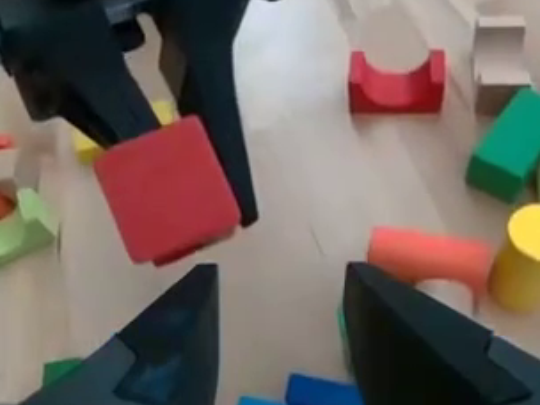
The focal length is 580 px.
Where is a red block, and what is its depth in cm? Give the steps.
Location: (171, 192)
Endpoints: (143, 135), (192, 252)
Size in pixels = √((192 - 143)² + (252 - 135)²) = 127 px
Real size ≈ 3.2 cm
Distance = focal length × real size / size in pixels = 580 × 3.2 / 127 = 14.6 cm
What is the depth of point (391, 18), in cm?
44.2
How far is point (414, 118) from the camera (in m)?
0.387
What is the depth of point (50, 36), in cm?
15.8
